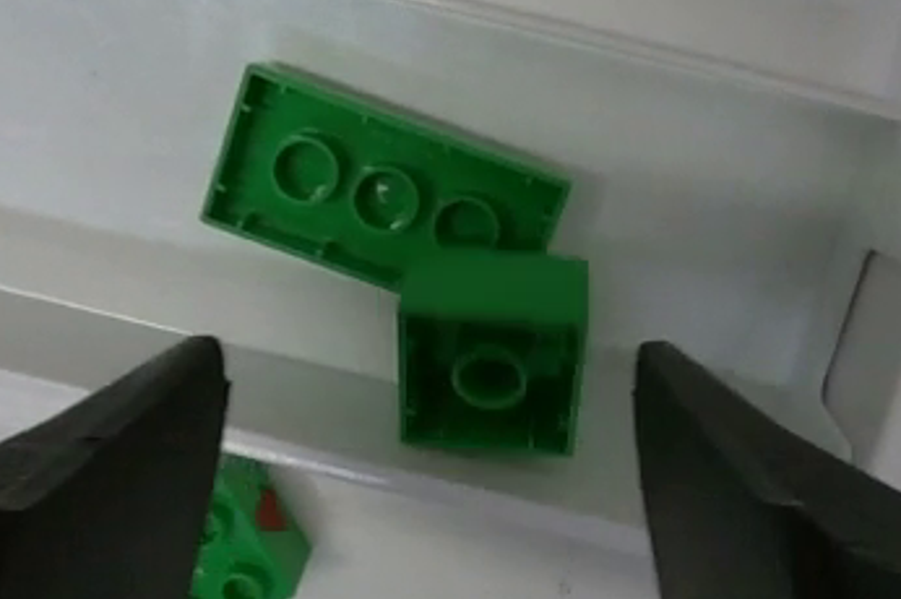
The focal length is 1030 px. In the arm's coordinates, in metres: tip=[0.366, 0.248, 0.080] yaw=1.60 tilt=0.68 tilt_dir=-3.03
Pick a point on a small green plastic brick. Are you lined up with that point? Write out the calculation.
Small green plastic brick: pixel (329, 175)
Where the gripper would land if it went straight down: (444, 314)
Error right in the image ≈ -0.023 m
Error up in the image ≈ 0.021 m
Image right, in the arm's axes = (cos(yaw), sin(yaw)) = (cos(1.60), sin(1.60)) = (-0.029, 1.000)
Image up, in the arm's axes = (-sin(yaw), cos(yaw)) = (-1.000, -0.029)
Move = error right · image right + error up · image up = -0.023 · (-0.029, 1.000) + 0.021 · (-1.000, -0.029) = (-0.020, -0.024) m
Goal = tip + move = (0.366, 0.248) + (-0.020, -0.024) = (0.346, 0.224) m
Distance to move = √((-0.020)² + (-0.024)²) = 0.031 m
Lined up (within 0.02 m)? 0.031 ≥ 0.02, so no
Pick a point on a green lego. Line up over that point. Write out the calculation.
Green lego: pixel (253, 550)
Where the gripper would land if it went straight down: (444, 314)
Error right in the image ≈ -0.042 m
Error up in the image ≈ -0.056 m
Image right, in the arm's axes = (cos(yaw), sin(yaw)) = (cos(1.60), sin(1.60)) = (-0.029, 1.000)
Image up, in the arm's axes = (-sin(yaw), cos(yaw)) = (-1.000, -0.029)
Move = error right · image right + error up · image up = -0.042 · (-0.029, 1.000) + (-0.056) · (-1.000, -0.029) = (0.057, -0.040) m
Goal = tip + move = (0.366, 0.248) + (0.057, -0.040) = (0.423, 0.208) m
Distance to move = √(0.057² + (-0.040)²) = 0.070 m
Lined up already (within 0.02 m)? 0.070 ≥ 0.02, so no
